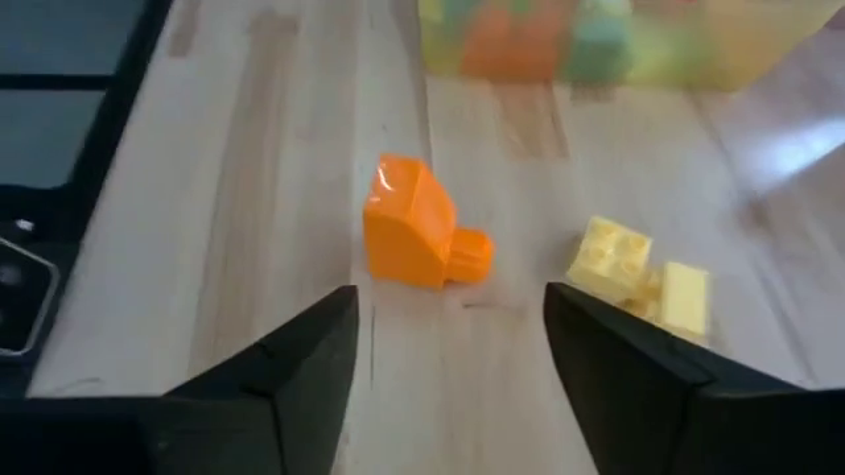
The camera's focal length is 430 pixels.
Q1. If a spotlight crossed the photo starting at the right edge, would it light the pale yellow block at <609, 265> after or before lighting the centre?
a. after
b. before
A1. b

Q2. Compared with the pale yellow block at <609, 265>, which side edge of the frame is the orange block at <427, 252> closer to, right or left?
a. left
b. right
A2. a

